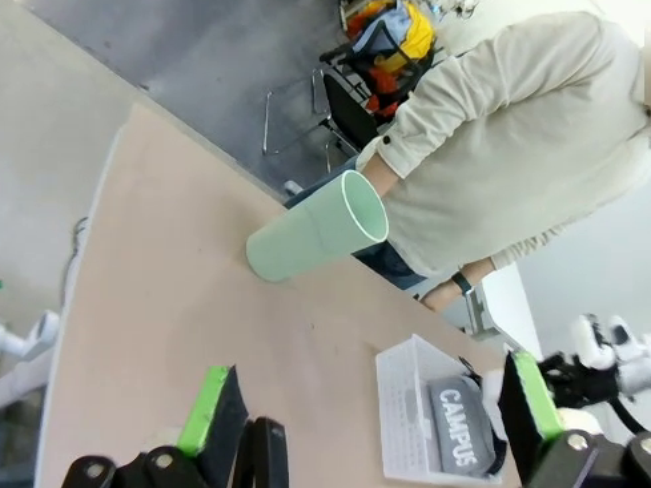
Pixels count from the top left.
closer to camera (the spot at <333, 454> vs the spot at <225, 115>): The spot at <333, 454>
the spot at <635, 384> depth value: 0.580 m
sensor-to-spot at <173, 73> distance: 2.048 m
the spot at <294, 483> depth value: 0.490 m
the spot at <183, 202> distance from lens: 0.530 m
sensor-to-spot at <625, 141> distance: 0.713 m
